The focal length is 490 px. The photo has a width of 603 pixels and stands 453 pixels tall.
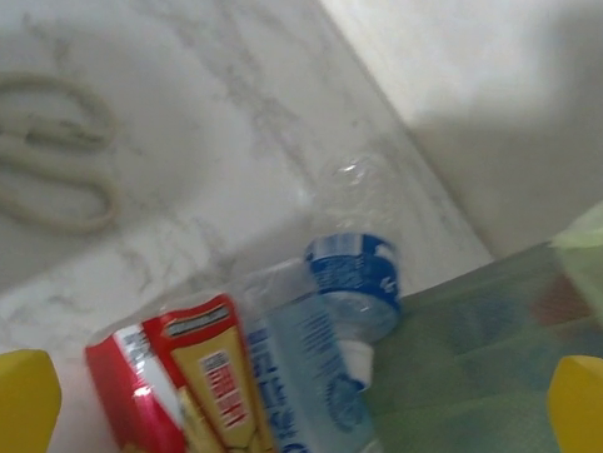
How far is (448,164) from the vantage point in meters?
0.582

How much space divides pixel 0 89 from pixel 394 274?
0.235m

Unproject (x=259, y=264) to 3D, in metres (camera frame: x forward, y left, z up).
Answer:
(0.315, 0.027, -0.025)

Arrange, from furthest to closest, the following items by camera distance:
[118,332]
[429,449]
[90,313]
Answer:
[429,449], [90,313], [118,332]

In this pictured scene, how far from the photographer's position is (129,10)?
0.312m

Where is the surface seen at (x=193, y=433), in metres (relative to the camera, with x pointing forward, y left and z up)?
(0.181, 0.040, -0.077)

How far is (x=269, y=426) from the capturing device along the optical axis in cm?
20.6

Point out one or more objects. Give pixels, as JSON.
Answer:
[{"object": "clear bottle", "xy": [330, 353]}]

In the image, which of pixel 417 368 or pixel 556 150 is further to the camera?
pixel 556 150

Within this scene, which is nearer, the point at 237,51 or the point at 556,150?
the point at 237,51

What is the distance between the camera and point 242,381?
19.9cm

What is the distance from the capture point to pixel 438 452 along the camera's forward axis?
260 millimetres

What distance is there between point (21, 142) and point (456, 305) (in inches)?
10.01

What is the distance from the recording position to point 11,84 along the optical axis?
9.12 inches

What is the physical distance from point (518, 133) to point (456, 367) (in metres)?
0.346

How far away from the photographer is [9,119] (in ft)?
0.719

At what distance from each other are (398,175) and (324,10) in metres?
0.195

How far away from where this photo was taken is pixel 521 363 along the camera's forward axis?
24.6 cm
